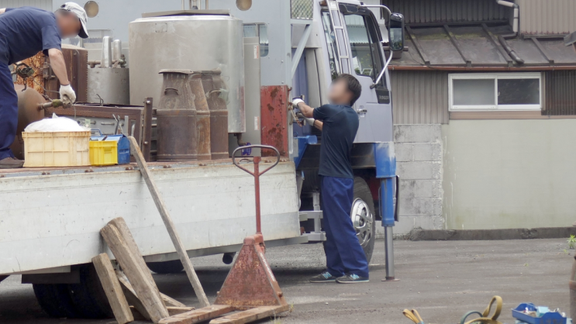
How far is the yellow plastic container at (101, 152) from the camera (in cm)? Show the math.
Edges: (89, 152), (117, 152)
Physical size ≈ 20.2 cm
Apparent size = 117 - 89 = 28 px
Focal length ≈ 2270 px
Distance from the camera = focal length * physical size / apparent size = 2270 * 20.2 / 28 = 1637.6 cm
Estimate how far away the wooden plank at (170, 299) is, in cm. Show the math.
Edges: (159, 291), (185, 305)
Physical size ≈ 20.5 cm
Apparent size = sqrt((185 - 159)^2 + (305 - 291)^2) = 30 px
Distance from the camera = focal length * physical size / apparent size = 2270 * 20.5 / 30 = 1551.2 cm
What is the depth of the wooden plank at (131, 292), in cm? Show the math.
Edges: (117, 270), (147, 320)
Physical size ≈ 40.2 cm
Apparent size = sqrt((147 - 117)^2 + (320 - 270)^2) = 58 px
Distance from the camera = focal length * physical size / apparent size = 2270 * 40.2 / 58 = 1573.3 cm
